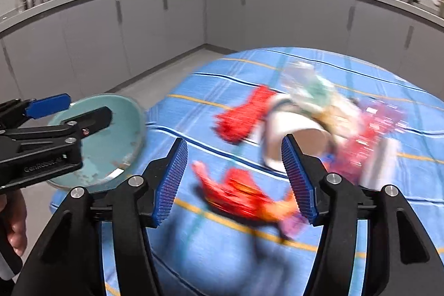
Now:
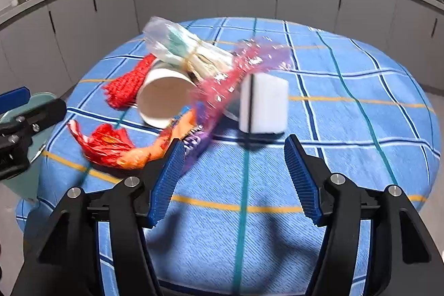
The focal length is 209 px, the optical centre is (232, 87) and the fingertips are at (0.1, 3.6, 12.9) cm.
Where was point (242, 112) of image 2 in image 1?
[369, 170]
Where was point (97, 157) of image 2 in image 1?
[230, 206]
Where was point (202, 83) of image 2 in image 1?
[346, 142]
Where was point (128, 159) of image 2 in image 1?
[271, 212]
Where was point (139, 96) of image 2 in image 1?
[270, 138]
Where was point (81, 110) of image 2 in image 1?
[182, 135]
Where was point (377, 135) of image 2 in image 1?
out of view
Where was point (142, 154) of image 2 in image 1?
[288, 209]
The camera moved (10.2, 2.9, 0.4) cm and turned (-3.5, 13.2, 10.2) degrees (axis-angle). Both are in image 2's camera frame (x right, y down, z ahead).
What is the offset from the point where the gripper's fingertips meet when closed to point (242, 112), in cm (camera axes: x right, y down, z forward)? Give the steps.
Same point in image 1: (369, 170)
Lens distortion: too large to triangulate
Estimated depth ~ 20.2 cm
Right of the camera = (x - centre x) * depth / focal length = (242 - 232) * 20.2 / 209 = 1.0 cm
Down from the camera = (y - centre y) * depth / focal length = (112 - 87) * 20.2 / 209 = 2.4 cm
From the fingertips = (right, down, depth) - fingertips = (1.0, 2.4, 20.2) - (0.1, 3.6, 12.9) = (0.9, -1.2, 7.3) cm
If I closed now, would that point be between the fingertips? no
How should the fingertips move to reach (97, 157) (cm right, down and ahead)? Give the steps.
Same point in image 1: (230, 206)
Lens distortion: too large to triangulate
Estimated depth ~ 15.3 cm
Right of the camera ~ -12.3 cm
Down from the camera ~ 6.4 cm
From the fingertips = (right, down, depth) - fingertips = (-12.3, 6.4, 15.3) - (0.1, 3.6, 12.9) = (-12.4, 2.8, 2.4) cm
If I closed now, would that point be between the fingertips? no
